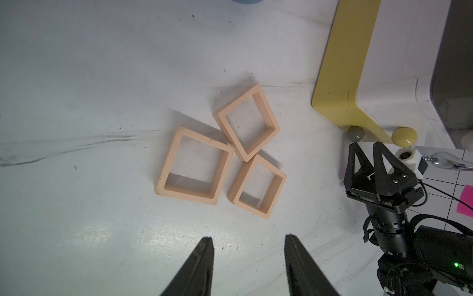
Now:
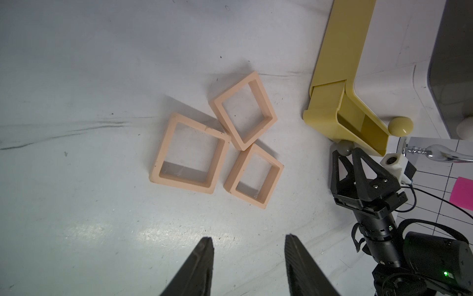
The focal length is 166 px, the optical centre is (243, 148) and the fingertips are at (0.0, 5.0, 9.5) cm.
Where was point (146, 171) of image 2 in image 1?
[152, 183]
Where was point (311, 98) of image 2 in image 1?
[314, 107]
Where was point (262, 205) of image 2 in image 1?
[265, 215]
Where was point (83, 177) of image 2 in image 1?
[91, 189]
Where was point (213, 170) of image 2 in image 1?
[217, 181]
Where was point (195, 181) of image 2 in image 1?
[199, 192]
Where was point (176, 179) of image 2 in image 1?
[180, 191]
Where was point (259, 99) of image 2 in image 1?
[262, 110]
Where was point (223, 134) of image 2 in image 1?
[226, 145]
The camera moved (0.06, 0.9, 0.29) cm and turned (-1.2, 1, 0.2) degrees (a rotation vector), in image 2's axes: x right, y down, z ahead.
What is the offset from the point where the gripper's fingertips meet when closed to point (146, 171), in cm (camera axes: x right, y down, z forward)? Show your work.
Match in image 1: (152, 183)
Lens distortion: small
With the camera's turn undone = (152, 183) rotated by (1.2, -1, -0.2) degrees = (149, 180)
Parallax in y = 180 - 171 = 9 px, too small to triangulate
Depth: about 17.6 cm
Right of the camera = (x - centre x) * depth / focal length = (146 - 243) * 17.6 / 166 = -10.3 cm
Down from the camera = (y - centre y) * depth / focal length = (171 - 148) * 17.6 / 166 = 2.4 cm
From the fingertips = (right, down, depth) - fingertips = (-10.3, 2.4, 17.6) - (0.0, 5.0, 9.5) = (-10.3, -2.6, 8.1) cm
Would closing now pinch that exact spot? no
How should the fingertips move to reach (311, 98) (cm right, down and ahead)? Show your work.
Match in image 1: (314, 107)
Lens distortion: small
With the camera's turn undone = (314, 107) rotated by (1.2, -1, -0.2) degrees = (311, 103)
Parallax in y = 103 - 98 = 5 px, too small to triangulate
Depth: about 28.1 cm
Right of the camera: about 11.5 cm
Down from the camera: about -8.0 cm
From the fingertips = (right, down, depth) - fingertips = (11.5, -8.0, 28.1) - (0.0, 5.0, 9.5) = (11.5, -13.0, 18.6) cm
Would closing now pinch that exact spot? no
